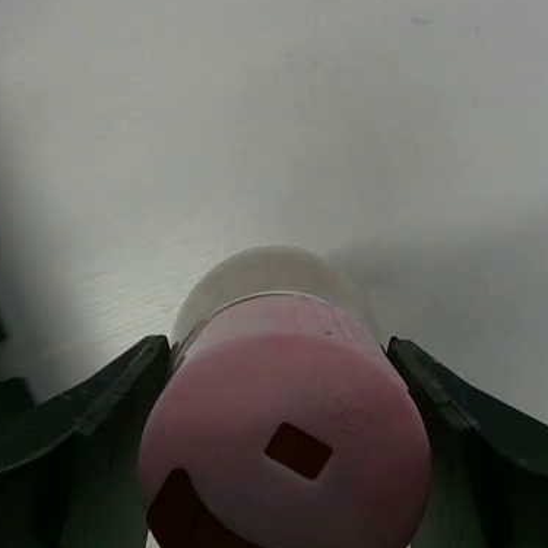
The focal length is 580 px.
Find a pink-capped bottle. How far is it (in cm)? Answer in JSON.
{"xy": [285, 462], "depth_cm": 8.7}
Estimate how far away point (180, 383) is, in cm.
8.9
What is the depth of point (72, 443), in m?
0.081
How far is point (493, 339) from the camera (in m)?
0.279
